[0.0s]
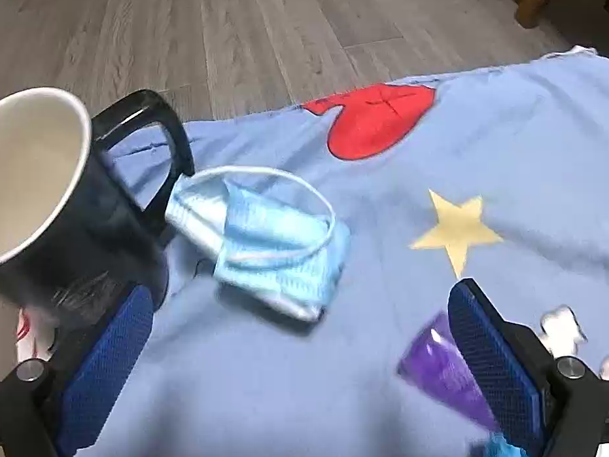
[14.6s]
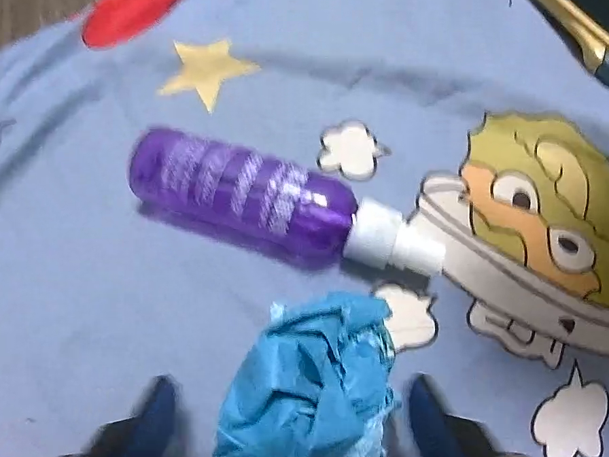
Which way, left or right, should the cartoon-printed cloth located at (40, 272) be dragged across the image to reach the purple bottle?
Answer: right
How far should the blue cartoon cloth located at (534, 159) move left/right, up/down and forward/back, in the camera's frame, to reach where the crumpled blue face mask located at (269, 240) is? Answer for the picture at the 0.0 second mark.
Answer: 0.171 m to the left, 0.041 m down and 0.065 m back
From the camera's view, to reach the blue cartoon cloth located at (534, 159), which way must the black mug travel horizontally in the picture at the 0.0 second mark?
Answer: right
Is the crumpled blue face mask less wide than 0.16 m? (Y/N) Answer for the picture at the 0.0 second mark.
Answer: Y
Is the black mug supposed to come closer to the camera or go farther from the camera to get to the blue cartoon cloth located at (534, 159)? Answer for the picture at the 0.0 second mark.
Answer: farther
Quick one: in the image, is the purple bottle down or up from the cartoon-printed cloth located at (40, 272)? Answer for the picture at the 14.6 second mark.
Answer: up
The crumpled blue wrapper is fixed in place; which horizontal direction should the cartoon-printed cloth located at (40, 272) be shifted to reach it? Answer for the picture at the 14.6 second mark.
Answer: right
